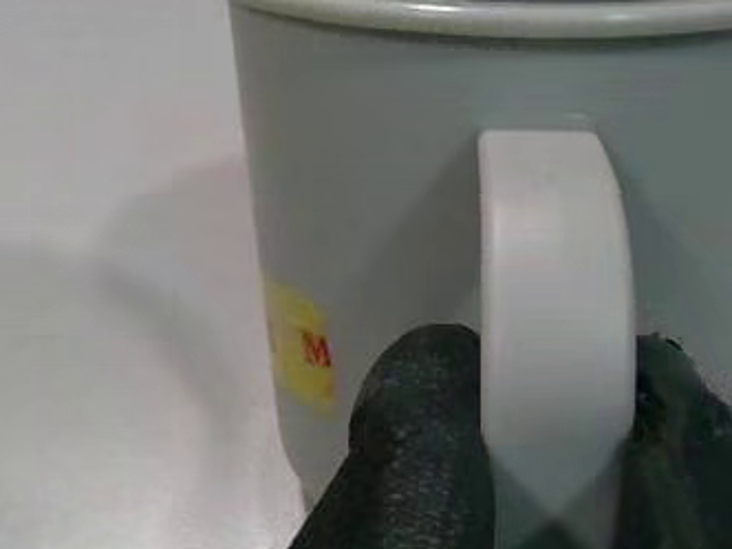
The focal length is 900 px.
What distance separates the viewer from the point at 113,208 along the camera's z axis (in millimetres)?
222

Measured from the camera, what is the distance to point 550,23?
9.0 cm

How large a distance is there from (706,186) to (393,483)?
6.2 cm

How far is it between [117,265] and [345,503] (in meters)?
0.150

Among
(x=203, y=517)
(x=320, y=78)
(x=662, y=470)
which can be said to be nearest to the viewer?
(x=662, y=470)

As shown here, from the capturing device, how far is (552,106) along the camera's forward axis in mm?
96

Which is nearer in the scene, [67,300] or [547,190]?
[547,190]

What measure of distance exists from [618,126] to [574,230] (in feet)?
0.089

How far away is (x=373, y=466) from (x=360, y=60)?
0.050 m

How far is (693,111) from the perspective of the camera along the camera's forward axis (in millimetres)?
99

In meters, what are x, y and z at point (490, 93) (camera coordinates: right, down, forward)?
(0.014, -0.019, 0.096)

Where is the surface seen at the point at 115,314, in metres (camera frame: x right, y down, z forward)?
(-0.052, 0.009, 0.196)

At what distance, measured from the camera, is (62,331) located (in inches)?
7.59

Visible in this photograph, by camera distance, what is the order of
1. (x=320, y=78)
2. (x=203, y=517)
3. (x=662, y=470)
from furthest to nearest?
(x=203, y=517) → (x=320, y=78) → (x=662, y=470)

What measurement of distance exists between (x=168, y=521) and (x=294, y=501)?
0.84 inches

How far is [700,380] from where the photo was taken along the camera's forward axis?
0.245 feet

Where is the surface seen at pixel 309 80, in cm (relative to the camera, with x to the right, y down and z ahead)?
(-0.6, -2.3, 10.8)

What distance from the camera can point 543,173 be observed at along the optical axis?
0.273ft

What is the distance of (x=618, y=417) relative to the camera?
0.228 ft

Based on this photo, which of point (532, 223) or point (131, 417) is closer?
point (532, 223)

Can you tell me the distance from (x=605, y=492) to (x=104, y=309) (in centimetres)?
14.6

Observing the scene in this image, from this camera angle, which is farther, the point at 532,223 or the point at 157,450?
the point at 157,450

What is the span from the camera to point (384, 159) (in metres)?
0.105
